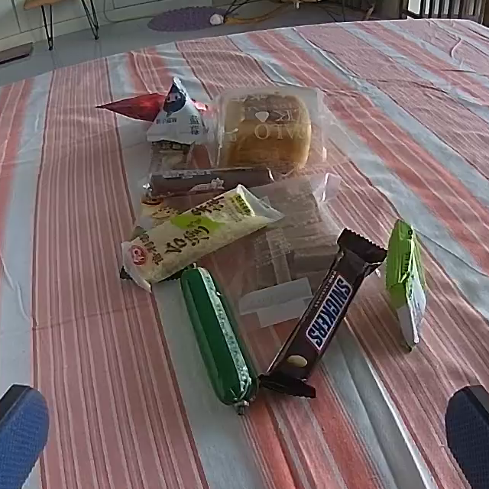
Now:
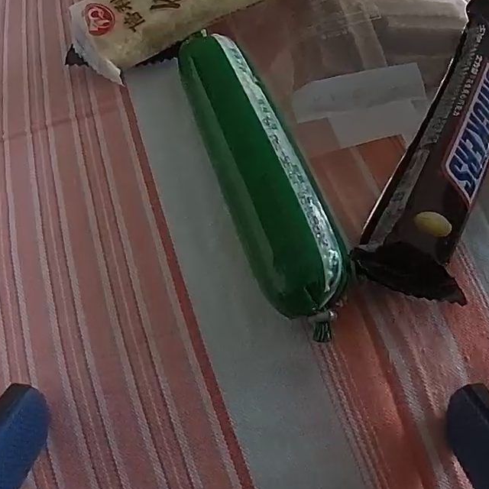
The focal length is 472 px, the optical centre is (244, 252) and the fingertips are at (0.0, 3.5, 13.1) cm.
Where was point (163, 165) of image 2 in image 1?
[172, 335]
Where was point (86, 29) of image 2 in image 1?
[131, 260]
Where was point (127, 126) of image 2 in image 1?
[153, 314]
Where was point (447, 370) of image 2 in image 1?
[311, 433]
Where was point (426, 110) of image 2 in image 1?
[309, 303]
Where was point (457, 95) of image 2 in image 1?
[320, 294]
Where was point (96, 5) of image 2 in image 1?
[136, 247]
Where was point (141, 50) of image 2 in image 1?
[161, 274]
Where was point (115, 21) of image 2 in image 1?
[147, 258]
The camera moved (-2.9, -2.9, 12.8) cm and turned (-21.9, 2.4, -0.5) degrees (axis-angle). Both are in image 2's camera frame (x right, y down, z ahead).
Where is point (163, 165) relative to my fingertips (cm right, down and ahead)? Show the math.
Match in image 1: (172, 335)
Lens distortion: too large to triangulate
Depth ≈ 13.7 cm
Right of the camera = (x − centre x) × depth / focal length = (163 − 244) × 13.7 / 472 = -2.4 cm
Down from the camera = (y − centre y) × depth / focal length = (165 − 252) × 13.7 / 472 = -2.5 cm
Offset = (right, down, depth) − fingertips = (-2.4, -2.5, 13.7) − (0.0, 3.5, 13.1) = (-2.4, -6.0, 0.6) cm
Between the fingers? no
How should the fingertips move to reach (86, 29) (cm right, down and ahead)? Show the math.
Match in image 1: (131, 260)
Lens distortion: too large to triangulate
Depth ≈ 13.9 cm
Right of the camera ≈ -5.3 cm
Down from the camera ≈ -7.5 cm
Offset = (right, down, depth) − fingertips = (-5.3, -7.5, 13.9) − (0.0, 3.5, 13.1) = (-5.3, -11.0, 0.8) cm
Between the fingers? no
